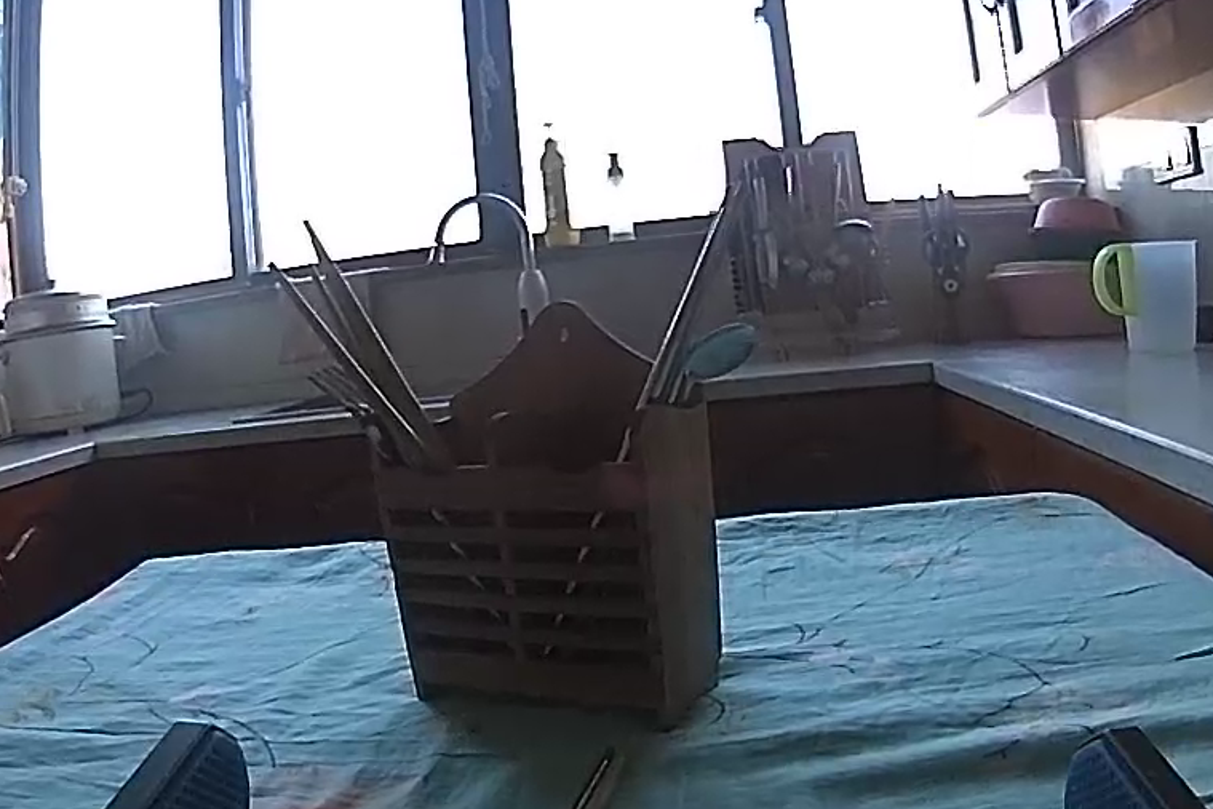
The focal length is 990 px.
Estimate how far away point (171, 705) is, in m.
0.46
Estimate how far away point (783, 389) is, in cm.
144.2
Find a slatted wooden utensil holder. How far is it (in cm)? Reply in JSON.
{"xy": [553, 569], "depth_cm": 42.3}
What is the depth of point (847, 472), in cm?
144.6
